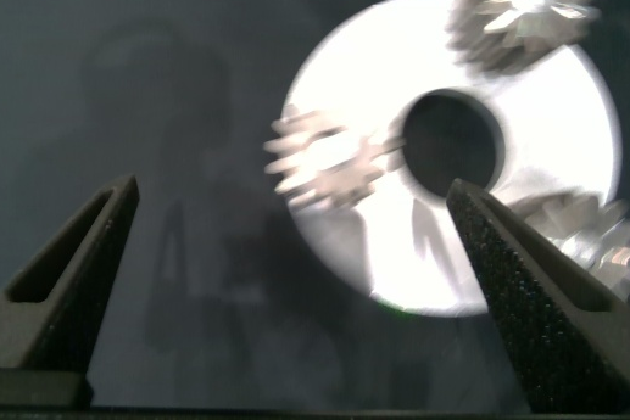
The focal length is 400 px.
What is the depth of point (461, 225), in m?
0.12
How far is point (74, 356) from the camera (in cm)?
8.0
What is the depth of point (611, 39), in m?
0.18
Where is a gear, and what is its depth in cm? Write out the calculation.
Position in the image: (327, 164)
Edge pixels: (312, 204), (340, 124)
Span in the image = √((340 - 312)² + (204 - 124)²) = 85 px
Physical span ≈ 3.6 cm
Depth = focal length × physical span / span in the image = 400 × 3.6 / 85 = 16.9 cm
